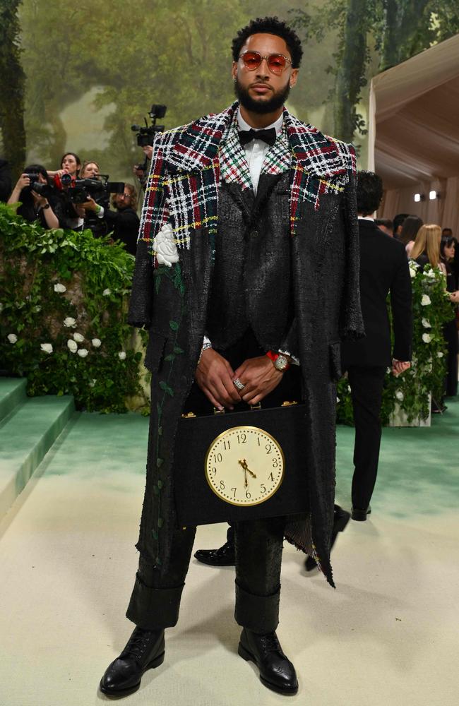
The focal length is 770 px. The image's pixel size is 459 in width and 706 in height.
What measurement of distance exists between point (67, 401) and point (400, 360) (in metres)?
2.92

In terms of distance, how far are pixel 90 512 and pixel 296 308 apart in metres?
2.22

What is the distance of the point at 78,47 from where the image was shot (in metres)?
12.8

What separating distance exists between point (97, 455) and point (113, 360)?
48.4 inches

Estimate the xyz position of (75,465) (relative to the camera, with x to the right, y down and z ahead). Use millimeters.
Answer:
(-935, 683, 4684)

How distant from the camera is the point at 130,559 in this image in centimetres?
323

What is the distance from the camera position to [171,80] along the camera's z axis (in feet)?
42.7

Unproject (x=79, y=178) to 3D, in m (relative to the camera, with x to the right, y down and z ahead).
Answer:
(-1.20, -1.40, 6.20)

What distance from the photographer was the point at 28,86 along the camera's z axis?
41.1ft

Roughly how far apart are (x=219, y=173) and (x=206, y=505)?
34.3 inches

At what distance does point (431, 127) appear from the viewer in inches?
616

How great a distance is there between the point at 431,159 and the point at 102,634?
59.1 ft

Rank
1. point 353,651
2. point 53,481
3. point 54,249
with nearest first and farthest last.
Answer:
1. point 353,651
2. point 53,481
3. point 54,249

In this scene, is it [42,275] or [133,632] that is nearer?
[133,632]

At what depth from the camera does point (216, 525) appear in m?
3.65

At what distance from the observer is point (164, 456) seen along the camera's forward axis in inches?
79.7

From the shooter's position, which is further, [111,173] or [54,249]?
[111,173]

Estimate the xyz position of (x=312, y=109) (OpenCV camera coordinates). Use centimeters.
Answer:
(141, -412, 1309)

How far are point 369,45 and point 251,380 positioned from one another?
39.1ft

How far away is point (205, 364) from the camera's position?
2008 millimetres

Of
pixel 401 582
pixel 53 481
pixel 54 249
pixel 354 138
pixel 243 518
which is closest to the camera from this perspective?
pixel 243 518

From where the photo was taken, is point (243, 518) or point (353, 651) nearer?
point (243, 518)

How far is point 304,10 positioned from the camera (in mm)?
13000
